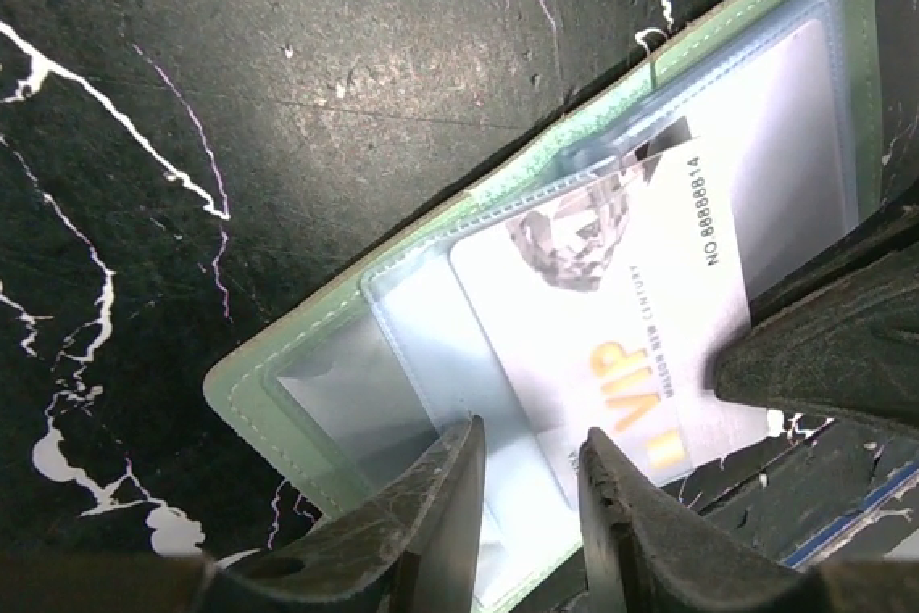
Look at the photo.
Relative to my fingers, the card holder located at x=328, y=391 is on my left.
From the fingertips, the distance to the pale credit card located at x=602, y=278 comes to 4 centimeters.
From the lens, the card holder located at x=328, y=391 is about 13 centimeters away.
